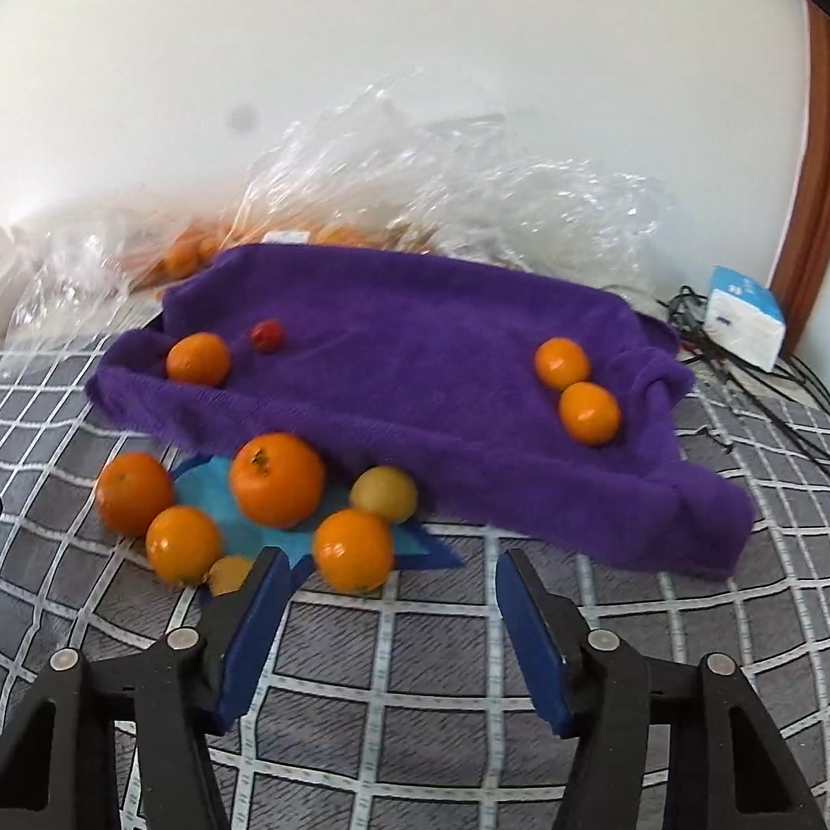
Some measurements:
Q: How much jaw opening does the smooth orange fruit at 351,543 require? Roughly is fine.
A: I'd put it at 3 centimeters.
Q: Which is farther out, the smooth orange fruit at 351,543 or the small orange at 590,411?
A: It would be the small orange.
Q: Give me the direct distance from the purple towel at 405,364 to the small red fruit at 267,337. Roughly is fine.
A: About 9 centimeters apart.
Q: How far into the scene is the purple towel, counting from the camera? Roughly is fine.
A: Looks like 26 centimeters.
